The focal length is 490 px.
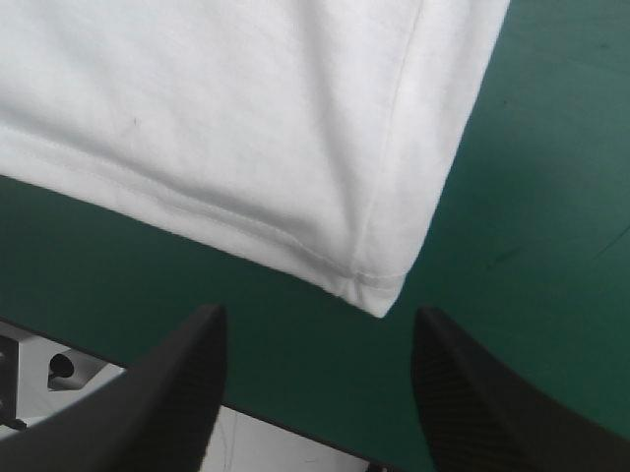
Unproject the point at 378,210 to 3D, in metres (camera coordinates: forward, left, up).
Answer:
(0.155, -0.021, 0.001)

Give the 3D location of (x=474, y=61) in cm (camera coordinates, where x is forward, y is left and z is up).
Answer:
(13.6, -4.5, 4.2)

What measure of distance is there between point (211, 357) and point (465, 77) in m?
0.10

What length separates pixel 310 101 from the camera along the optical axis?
0.484ft

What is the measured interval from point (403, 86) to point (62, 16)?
10.6 centimetres

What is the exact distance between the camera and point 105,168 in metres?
0.17

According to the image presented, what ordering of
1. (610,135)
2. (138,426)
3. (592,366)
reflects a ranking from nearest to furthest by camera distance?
(138,426)
(610,135)
(592,366)

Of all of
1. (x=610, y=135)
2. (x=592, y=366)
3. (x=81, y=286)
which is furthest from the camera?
(x=81, y=286)

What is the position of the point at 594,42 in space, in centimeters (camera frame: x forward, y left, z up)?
(13.1, -7.5, 4.6)

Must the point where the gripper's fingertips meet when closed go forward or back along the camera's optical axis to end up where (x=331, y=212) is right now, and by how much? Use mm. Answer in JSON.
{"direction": "forward", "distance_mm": 36}

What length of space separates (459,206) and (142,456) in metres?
0.12

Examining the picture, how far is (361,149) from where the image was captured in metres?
0.15

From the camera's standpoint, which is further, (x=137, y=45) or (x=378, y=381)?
(x=378, y=381)

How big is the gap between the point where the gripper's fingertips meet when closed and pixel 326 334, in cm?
6.1

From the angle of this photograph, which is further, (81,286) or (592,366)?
(81,286)

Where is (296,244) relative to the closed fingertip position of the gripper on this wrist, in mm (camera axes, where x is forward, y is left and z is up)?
(44, 7, 21)

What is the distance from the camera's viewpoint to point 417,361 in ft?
0.38

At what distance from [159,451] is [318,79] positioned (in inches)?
4.18

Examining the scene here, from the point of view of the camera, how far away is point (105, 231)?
0.597 feet

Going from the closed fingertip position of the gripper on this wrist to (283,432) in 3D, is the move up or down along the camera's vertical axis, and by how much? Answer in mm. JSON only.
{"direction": "down", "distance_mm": 62}

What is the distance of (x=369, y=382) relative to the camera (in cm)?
18.6

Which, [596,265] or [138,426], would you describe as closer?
[138,426]

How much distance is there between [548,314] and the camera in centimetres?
16.2

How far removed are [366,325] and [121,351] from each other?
0.10m

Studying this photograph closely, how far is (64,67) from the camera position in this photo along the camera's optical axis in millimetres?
157

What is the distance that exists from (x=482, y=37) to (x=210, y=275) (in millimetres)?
120

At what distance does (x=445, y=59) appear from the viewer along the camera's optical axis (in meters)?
0.14
